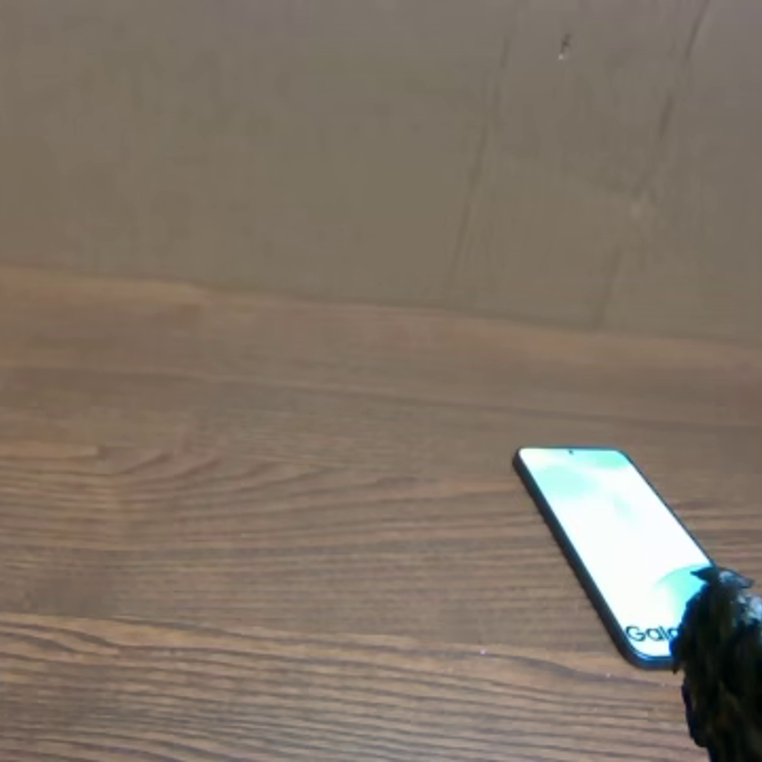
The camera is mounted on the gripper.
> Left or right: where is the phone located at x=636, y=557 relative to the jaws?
right
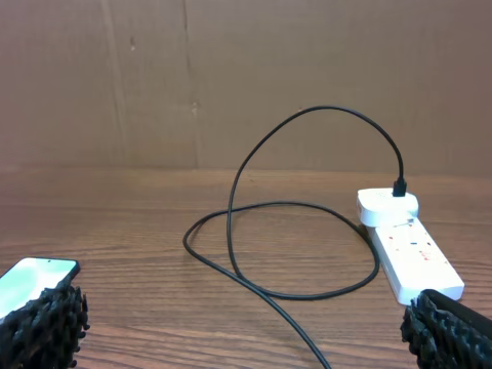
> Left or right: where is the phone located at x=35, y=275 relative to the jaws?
left
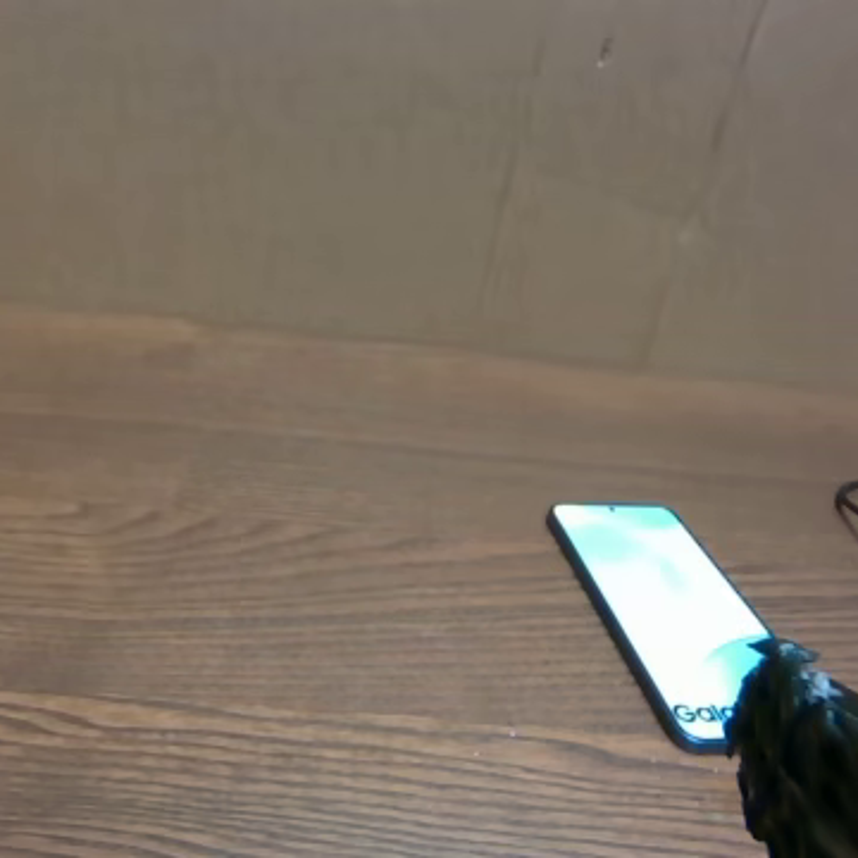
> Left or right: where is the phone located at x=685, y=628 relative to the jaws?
right
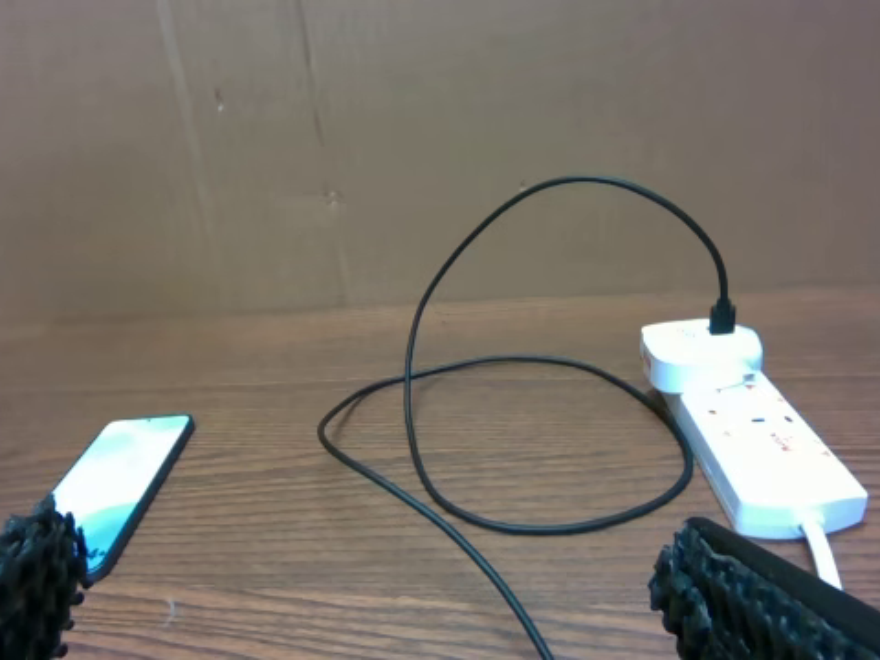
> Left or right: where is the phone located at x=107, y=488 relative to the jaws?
left
